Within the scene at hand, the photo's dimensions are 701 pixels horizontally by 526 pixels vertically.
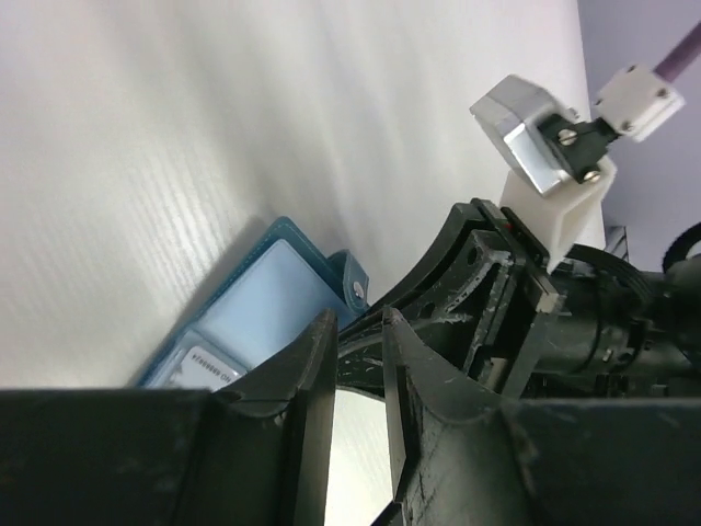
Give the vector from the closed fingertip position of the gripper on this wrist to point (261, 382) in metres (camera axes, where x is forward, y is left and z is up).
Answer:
(-0.066, 0.019, -0.004)

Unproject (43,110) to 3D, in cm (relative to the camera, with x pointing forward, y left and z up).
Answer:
(17.1, 12.7, 6.2)

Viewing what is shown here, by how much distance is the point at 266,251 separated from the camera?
225mm

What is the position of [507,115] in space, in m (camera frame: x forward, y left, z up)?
(0.163, -0.058, 0.057)

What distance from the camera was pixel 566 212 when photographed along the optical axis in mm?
168

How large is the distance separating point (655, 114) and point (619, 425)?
0.153 meters

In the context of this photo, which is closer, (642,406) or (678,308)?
(642,406)

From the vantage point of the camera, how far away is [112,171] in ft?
0.619

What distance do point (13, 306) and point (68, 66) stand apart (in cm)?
10.1

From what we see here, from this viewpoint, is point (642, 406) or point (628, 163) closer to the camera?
point (642, 406)

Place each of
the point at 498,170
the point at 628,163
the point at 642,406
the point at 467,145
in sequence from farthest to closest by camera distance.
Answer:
the point at 628,163 > the point at 498,170 > the point at 467,145 > the point at 642,406

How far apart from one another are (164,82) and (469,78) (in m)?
0.260

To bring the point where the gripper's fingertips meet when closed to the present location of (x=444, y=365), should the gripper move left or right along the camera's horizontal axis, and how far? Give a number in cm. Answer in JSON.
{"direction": "right", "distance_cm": 1.8}

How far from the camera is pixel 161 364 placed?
0.199 metres

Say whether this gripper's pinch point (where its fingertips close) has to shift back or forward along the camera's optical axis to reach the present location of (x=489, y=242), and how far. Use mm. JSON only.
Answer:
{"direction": "forward", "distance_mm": 35}

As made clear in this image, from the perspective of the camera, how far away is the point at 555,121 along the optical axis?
15.5cm

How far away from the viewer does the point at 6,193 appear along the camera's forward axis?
16.5cm

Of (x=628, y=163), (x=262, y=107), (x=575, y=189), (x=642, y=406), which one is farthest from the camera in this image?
(x=628, y=163)

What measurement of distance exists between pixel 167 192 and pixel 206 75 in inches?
2.50

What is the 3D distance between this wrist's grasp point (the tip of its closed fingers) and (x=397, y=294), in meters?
0.077

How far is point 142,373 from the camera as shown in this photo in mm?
201

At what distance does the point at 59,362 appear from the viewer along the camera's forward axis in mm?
179

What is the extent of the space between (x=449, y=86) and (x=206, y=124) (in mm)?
215

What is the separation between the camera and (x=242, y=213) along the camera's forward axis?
232 millimetres

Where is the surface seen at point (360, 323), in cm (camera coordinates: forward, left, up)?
(22.4, -0.2, -3.1)

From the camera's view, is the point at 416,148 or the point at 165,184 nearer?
the point at 165,184

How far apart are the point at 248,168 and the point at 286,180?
0.082 feet
